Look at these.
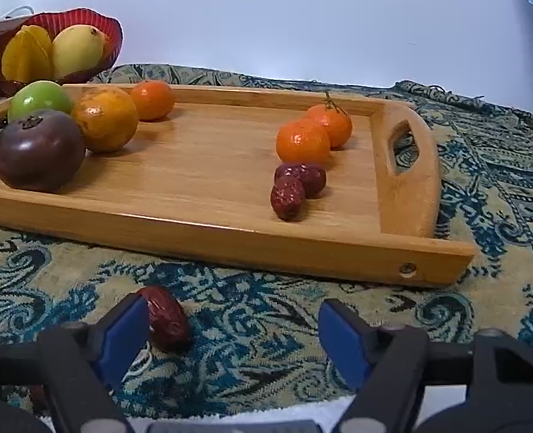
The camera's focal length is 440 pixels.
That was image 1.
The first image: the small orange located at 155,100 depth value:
38 centimetres
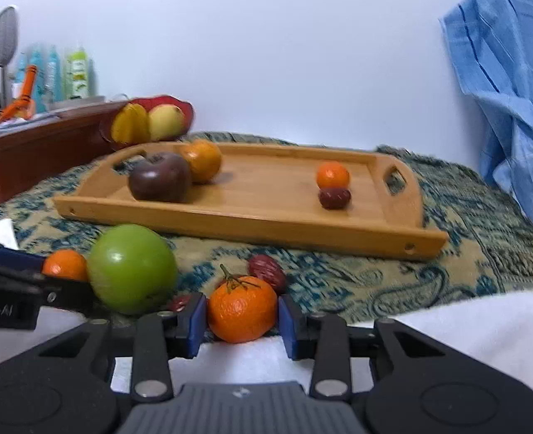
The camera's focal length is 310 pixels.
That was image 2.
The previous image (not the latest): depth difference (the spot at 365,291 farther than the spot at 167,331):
3 centimetres
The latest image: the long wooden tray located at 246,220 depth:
24 centimetres
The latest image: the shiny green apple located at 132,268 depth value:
14 centimetres
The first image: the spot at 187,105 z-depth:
43 centimetres
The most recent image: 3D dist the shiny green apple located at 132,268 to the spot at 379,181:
30 centimetres
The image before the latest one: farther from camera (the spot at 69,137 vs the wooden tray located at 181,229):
the spot at 69,137
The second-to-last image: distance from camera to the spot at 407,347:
9 centimetres
